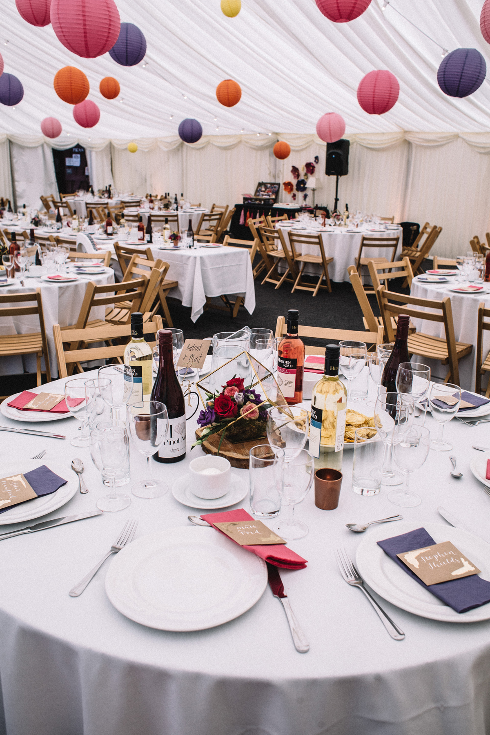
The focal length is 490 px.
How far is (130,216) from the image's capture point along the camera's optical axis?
903 centimetres

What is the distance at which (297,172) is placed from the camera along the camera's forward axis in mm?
13562

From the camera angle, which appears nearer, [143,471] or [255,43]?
[143,471]

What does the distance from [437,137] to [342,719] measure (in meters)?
12.7

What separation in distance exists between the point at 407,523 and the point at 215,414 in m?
0.56

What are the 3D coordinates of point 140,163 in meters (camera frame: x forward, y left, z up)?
(17.48, 3.73, 7.25)

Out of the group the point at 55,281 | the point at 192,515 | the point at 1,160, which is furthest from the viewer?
the point at 1,160

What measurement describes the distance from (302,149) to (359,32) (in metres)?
7.38

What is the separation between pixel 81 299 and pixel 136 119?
12.0 meters

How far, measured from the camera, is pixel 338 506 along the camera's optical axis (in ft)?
3.71

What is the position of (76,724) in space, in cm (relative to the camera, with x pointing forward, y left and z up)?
(91, 31, -66)

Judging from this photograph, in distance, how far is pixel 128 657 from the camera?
744mm

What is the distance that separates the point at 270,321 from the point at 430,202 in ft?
25.5

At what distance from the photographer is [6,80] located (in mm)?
8328

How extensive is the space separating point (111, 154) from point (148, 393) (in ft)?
61.9

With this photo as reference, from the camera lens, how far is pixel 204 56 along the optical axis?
27.1ft

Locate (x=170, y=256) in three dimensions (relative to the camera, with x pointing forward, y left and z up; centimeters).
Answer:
(575, 87, 130)

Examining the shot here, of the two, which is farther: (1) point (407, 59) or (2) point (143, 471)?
(1) point (407, 59)

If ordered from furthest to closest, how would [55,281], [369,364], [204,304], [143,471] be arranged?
[204,304]
[55,281]
[369,364]
[143,471]

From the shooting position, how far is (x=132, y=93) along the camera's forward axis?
1141 cm

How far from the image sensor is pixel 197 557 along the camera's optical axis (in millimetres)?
943

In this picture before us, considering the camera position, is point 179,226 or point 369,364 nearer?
point 369,364

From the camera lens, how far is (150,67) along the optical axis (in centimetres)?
934
